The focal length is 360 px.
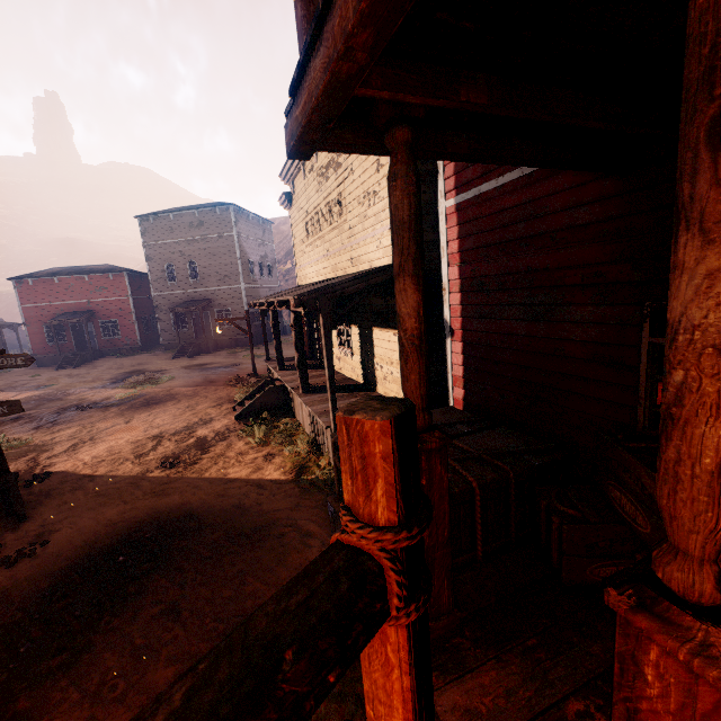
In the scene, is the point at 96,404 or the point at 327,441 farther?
the point at 96,404

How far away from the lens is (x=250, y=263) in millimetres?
30734

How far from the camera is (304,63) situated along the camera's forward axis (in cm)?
180

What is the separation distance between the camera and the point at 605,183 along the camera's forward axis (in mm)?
3691

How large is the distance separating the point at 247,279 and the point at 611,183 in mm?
28842

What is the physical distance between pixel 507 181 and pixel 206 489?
767 centimetres

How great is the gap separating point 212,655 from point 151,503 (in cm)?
783

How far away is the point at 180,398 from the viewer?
15266mm

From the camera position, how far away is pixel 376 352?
31.0 feet

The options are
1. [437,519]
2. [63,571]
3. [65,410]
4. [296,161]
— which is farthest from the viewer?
[65,410]

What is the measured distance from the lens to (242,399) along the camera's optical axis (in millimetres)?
12742

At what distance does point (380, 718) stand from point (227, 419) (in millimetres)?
11737

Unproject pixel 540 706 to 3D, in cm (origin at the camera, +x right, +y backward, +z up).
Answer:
(114, -230, -221)

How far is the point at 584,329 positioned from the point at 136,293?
35.2 m

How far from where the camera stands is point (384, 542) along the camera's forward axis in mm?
844

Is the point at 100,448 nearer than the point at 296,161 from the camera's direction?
Yes

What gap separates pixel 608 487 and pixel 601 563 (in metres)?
0.64

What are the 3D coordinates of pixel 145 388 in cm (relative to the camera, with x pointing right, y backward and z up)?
(-1054, -1770, -136)

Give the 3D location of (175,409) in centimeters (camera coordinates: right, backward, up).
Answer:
(-698, -1358, -185)

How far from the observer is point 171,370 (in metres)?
22.2

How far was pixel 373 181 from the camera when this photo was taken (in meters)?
8.20

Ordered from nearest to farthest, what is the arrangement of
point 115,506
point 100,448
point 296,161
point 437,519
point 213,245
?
point 437,519 → point 115,506 → point 100,448 → point 296,161 → point 213,245

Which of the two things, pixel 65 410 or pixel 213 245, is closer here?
pixel 65 410
